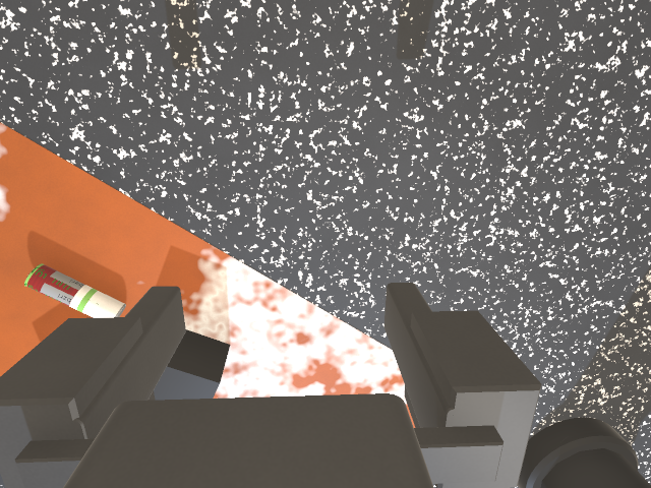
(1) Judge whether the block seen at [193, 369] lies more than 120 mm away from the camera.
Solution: yes
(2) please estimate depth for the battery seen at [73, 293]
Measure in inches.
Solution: The battery seen at [73, 293] sits about 8.2 in away.
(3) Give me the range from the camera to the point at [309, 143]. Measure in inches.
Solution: The point at [309, 143] sits about 8.0 in away.
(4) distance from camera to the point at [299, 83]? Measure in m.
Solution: 0.193 m or so.
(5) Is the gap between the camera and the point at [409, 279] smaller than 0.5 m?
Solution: yes
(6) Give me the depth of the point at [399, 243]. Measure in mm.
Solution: Estimated at 228 mm.
